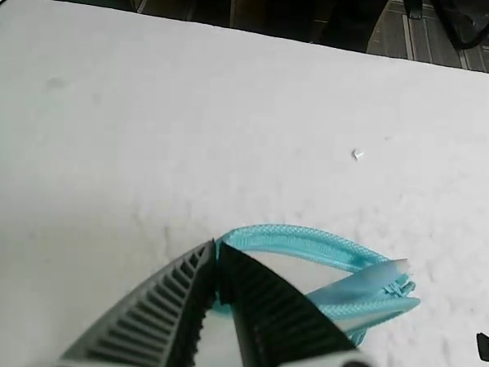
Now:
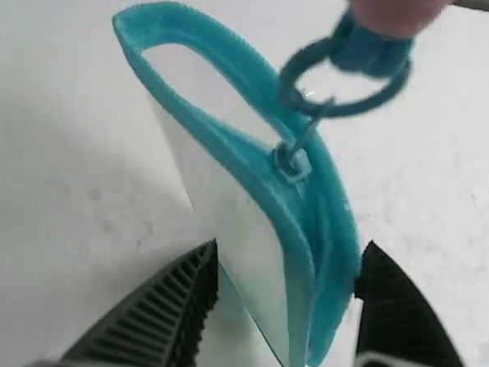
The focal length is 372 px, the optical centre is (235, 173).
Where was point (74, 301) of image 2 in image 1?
hidden
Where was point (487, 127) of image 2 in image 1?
out of view
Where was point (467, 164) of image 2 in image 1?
out of view
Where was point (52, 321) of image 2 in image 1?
hidden
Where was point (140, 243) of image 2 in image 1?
hidden
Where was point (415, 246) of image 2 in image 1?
[461, 304]
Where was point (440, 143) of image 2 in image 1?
out of view
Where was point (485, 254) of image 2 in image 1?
out of view
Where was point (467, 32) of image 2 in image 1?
out of view
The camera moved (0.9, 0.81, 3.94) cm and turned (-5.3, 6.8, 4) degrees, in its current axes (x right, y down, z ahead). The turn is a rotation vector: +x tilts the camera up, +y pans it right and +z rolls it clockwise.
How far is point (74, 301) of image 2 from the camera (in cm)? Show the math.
In image 1: hidden, so can't triangulate
Estimated depth: about 30.0 cm
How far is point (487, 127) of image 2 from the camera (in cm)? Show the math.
In image 1: out of view, so can't triangulate
Estimated depth: about 44.7 cm
